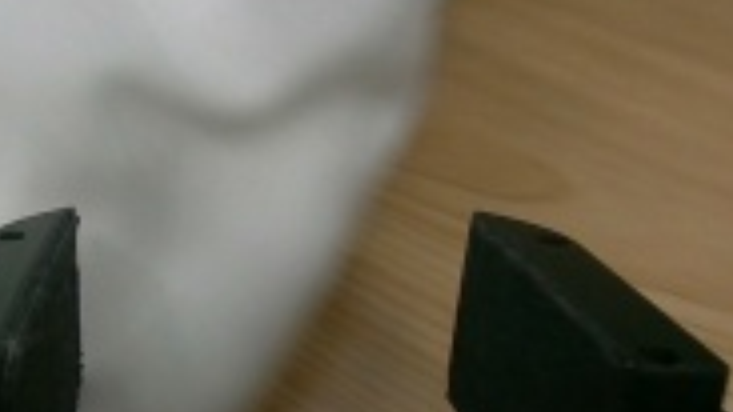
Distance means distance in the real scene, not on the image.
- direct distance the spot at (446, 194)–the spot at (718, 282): 50 mm
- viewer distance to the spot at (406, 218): 171 mm
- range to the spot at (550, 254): 91 mm
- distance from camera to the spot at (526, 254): 89 mm
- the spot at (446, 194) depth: 176 mm
